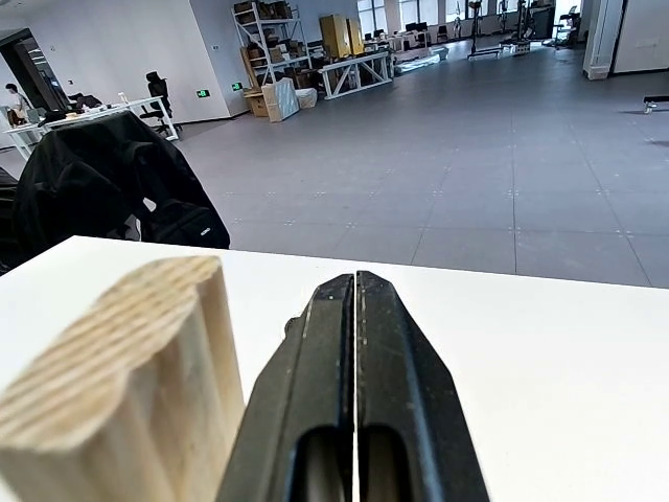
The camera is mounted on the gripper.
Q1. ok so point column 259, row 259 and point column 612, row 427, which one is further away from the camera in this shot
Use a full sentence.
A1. Of point column 259, row 259 and point column 612, row 427, the more remote from the camera is point column 259, row 259.

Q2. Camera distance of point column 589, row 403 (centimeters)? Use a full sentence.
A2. Judging by eye, point column 589, row 403 is 25.1 centimetres from the camera.

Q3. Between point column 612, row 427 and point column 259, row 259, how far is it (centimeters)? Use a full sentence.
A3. Going straight from point column 259, row 259 to point column 612, row 427 covers 45.8 centimetres.

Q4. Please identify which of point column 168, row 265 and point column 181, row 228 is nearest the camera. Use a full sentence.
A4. Between point column 168, row 265 and point column 181, row 228, the one that comes first in depth is point column 168, row 265.

